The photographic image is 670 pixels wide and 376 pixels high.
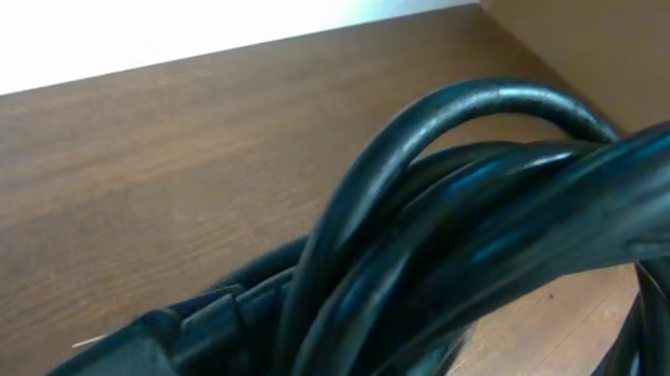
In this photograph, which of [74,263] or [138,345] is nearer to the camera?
[138,345]

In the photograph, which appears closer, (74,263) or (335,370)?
(335,370)

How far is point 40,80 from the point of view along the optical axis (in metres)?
0.468

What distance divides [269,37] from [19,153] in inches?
13.19

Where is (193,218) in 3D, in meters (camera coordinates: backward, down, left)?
(-0.436, 0.028, 0.131)

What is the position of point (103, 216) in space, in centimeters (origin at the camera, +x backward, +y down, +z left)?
(-40.9, 2.5, 20.2)

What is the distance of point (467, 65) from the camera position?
0.763m

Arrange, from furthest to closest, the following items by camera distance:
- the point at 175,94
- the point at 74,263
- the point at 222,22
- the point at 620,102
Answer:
1. the point at 620,102
2. the point at 222,22
3. the point at 175,94
4. the point at 74,263

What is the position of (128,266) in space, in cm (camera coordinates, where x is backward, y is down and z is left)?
(-38.7, 6.5, 17.2)

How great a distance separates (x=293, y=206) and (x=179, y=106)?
16.9 cm

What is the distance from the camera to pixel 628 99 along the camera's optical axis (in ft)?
2.551

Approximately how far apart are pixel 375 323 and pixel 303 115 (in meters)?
0.514

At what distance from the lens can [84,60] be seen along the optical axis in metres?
0.484

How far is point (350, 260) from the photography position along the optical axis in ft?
0.243

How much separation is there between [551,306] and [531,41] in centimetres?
54.3

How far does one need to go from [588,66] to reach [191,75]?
642mm

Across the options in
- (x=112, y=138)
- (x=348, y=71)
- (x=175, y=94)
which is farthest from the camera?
(x=348, y=71)

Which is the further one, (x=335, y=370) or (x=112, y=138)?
(x=112, y=138)

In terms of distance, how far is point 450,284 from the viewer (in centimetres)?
6.9

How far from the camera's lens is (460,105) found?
8.1 centimetres

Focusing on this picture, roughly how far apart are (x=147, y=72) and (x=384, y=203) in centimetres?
52.3

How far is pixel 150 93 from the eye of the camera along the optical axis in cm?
51.5

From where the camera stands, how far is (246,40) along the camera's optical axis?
2.006 feet
